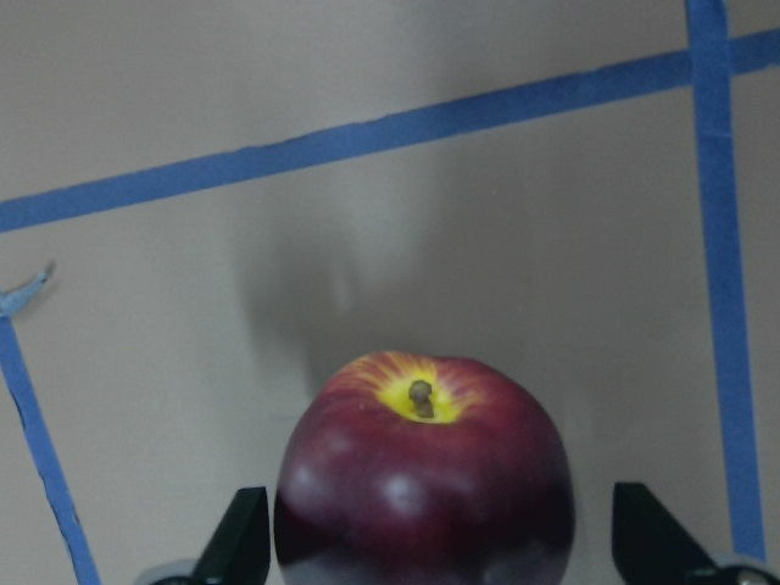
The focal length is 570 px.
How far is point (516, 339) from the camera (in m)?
0.179
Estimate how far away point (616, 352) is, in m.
0.177
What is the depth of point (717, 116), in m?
0.158
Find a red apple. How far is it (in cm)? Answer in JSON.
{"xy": [423, 475], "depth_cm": 12.6}
